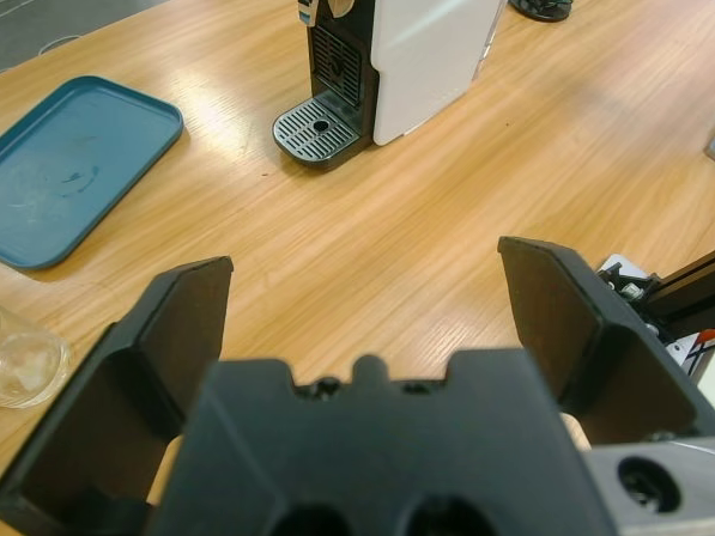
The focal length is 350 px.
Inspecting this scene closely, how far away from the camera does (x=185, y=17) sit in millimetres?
528

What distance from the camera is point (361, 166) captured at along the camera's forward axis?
423 millimetres

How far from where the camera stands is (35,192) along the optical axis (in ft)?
1.230

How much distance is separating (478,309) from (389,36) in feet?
0.851

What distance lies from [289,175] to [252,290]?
0.146 meters

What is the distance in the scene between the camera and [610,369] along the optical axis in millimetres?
74

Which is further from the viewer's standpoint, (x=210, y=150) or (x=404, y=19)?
(x=210, y=150)

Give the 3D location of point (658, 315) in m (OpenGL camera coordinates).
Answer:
(0.261, -0.041, -0.303)

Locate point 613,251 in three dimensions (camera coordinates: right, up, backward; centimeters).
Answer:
(28.4, 1.8, -39.2)

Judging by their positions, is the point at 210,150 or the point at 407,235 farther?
the point at 210,150

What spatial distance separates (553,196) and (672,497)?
0.440 m

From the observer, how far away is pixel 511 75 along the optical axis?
1.703ft

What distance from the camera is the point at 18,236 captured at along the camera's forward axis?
35.1cm

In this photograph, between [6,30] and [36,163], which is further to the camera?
[6,30]

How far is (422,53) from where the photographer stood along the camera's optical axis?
1.176 feet

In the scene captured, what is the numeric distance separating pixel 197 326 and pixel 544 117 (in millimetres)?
532

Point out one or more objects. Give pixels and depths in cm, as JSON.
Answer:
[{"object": "grate", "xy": [317, 135], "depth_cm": 40.7}]

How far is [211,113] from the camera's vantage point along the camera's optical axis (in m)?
0.446
